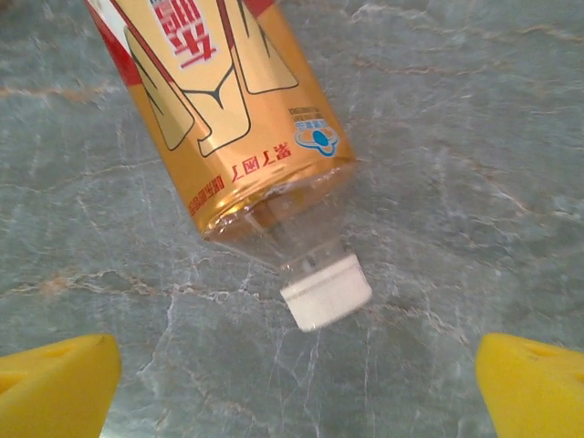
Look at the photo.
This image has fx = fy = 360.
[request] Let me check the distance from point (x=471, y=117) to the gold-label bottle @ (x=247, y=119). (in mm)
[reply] 116 mm
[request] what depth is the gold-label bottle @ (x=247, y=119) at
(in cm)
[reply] 10.9 cm
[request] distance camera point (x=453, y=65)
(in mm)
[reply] 173 mm
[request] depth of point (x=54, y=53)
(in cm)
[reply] 19.3 cm
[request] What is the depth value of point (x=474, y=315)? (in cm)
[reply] 15.5 cm
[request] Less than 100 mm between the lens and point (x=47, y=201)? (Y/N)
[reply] N
